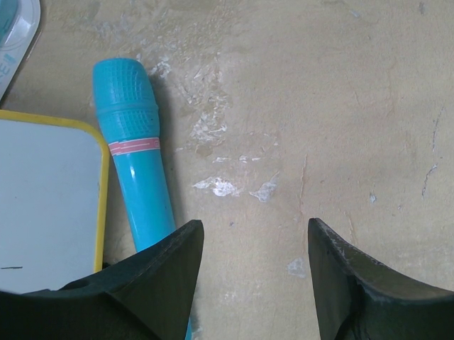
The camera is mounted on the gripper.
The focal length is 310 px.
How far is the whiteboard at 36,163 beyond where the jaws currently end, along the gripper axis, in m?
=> About 0.061 m.
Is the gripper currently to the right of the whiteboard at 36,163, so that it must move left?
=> yes
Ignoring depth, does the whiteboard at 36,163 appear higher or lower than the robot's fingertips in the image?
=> Higher.
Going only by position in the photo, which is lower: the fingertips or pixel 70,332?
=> Pixel 70,332.
